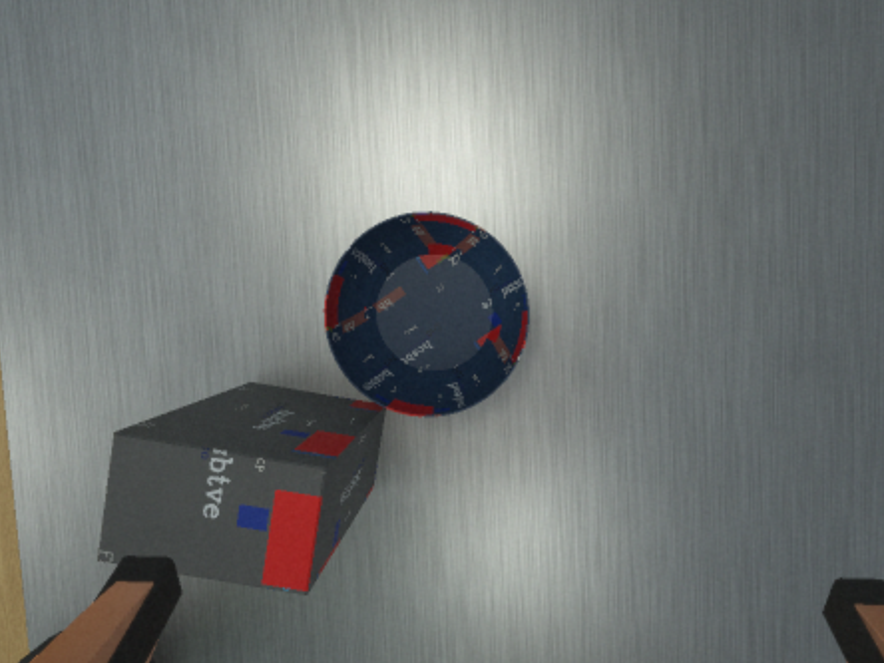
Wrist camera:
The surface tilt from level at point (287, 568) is 0°.
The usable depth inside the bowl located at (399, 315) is 4.5 cm.
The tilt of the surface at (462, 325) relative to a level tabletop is 0°.
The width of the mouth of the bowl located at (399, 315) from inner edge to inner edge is 10.5 cm.
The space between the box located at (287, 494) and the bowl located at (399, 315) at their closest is 0.8 cm.
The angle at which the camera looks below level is 85°.
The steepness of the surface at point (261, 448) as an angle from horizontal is 88°.
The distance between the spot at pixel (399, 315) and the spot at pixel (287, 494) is 15.9 cm.
